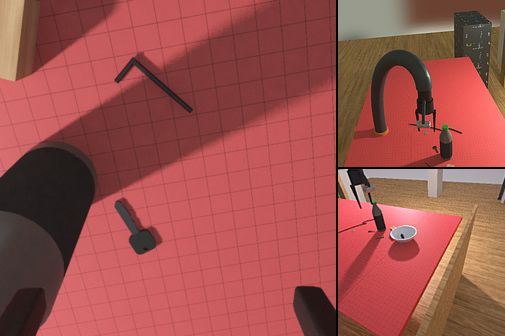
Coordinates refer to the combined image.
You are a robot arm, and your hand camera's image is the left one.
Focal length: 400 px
1. distance the spot at (148,291) and the hex key located at (154,79)
In cm, please. Format: JSON
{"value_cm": 18.7}
2. Could you estimate how far the block located at (0,37) is from the camera in cm? Format: JSON
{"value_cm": 24.7}
3. What's the distance to the spot at (205,1) from the camera position in cm? Format: JSON
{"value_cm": 27.4}
4. Now find how far the bottle located at (19,235) is from the block located at (0,37). In cm, please. Format: JSON
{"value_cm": 13.4}
